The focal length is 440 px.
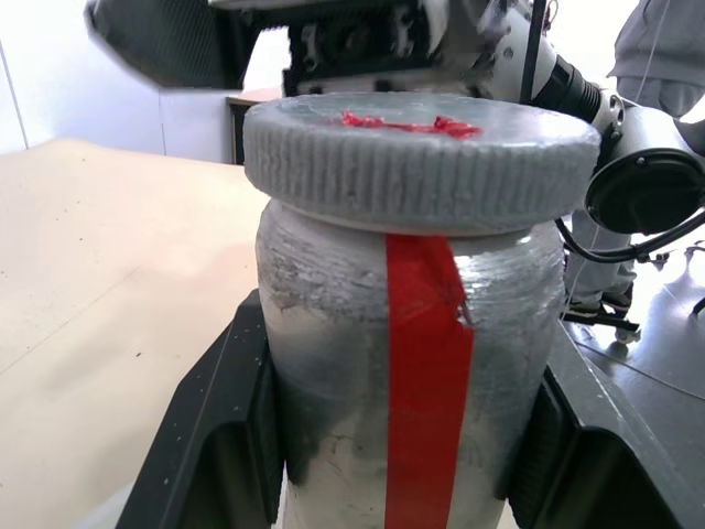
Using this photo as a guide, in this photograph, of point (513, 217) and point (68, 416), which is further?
point (68, 416)

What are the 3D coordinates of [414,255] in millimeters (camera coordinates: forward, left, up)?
(54, -8, 1)

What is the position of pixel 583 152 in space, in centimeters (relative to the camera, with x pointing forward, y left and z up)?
(5.7, -3.0, 1.5)

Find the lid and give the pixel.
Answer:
(418, 155)

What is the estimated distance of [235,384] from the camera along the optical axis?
2.40 inches

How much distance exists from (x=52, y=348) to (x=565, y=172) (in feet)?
1.178

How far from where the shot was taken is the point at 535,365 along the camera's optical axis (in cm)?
6.0

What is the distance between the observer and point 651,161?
255mm

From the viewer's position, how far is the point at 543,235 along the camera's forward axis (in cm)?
6.1

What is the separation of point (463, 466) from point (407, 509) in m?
0.011

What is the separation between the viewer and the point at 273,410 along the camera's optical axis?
0.067 meters

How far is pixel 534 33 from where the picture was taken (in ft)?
0.712

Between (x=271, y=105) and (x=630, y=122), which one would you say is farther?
(x=630, y=122)

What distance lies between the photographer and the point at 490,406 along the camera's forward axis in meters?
0.058

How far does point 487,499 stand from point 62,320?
0.368 metres

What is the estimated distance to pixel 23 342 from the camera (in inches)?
12.35

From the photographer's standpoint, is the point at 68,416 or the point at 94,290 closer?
the point at 68,416

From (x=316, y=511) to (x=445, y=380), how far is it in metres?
0.034
